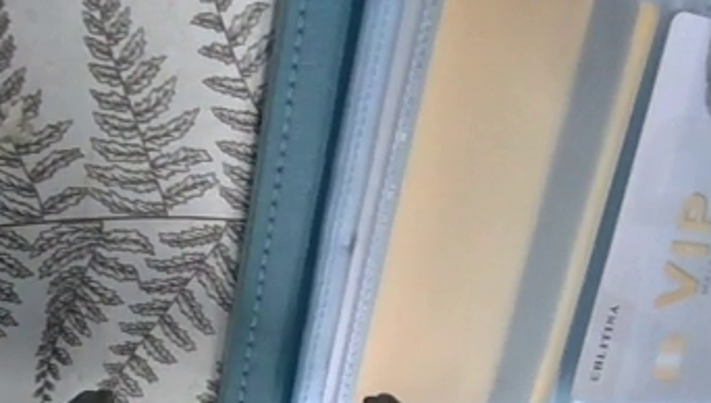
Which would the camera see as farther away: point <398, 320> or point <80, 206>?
Between point <398, 320> and point <80, 206>, the object deeper in the scene is point <398, 320>.

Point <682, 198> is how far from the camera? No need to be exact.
Looking through the camera, point <682, 198> is about 0.21 meters away.

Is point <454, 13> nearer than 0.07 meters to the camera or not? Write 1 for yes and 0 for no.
0

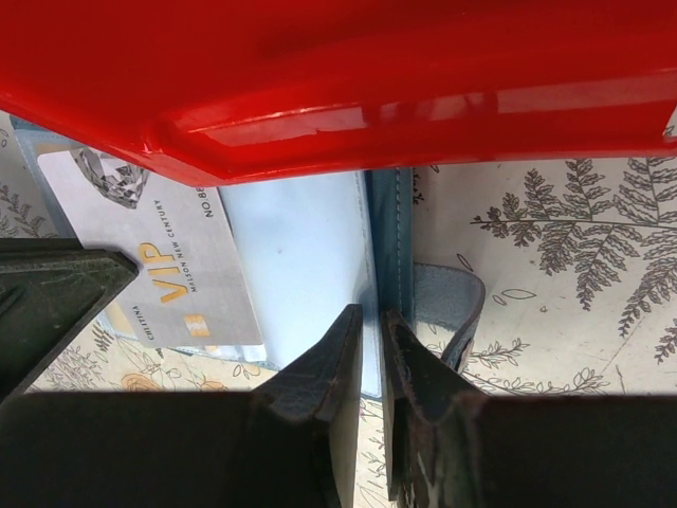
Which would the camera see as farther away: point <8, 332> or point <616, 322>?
Between point <8, 332> and point <616, 322>, the object deeper in the scene is point <8, 332>.

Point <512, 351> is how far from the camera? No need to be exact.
Looking through the camera, point <512, 351> is about 0.14 meters away.

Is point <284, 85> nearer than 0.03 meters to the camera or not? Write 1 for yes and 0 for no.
0

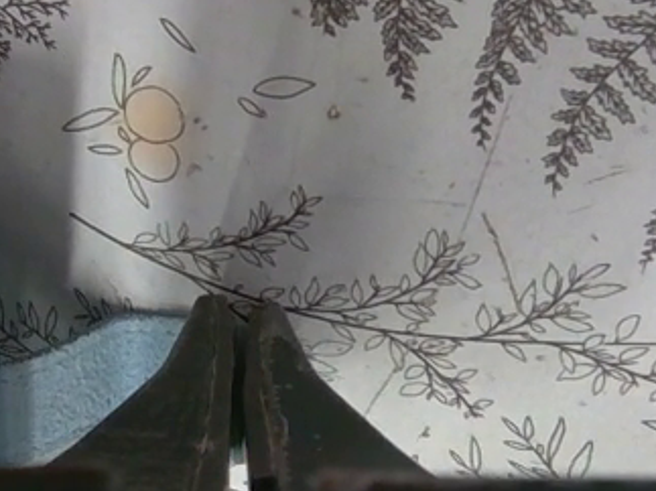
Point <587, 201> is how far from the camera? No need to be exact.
Looking through the camera, point <587, 201> is about 0.13 meters away.

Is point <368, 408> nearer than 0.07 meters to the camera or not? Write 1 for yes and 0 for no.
0

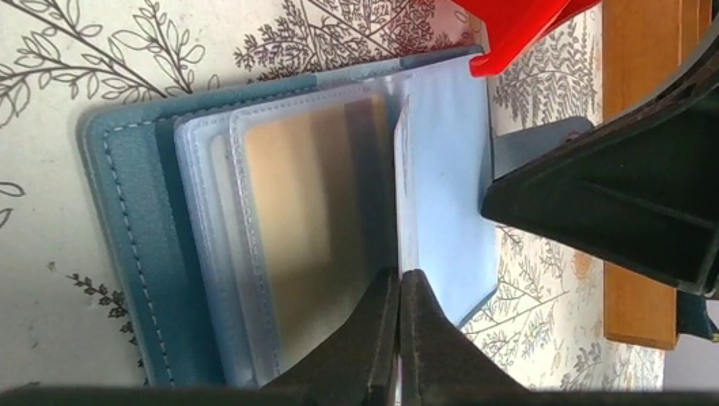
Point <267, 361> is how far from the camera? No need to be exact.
Looking through the camera, point <267, 361> is about 0.13 meters away.

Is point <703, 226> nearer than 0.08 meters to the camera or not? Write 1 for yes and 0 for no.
0

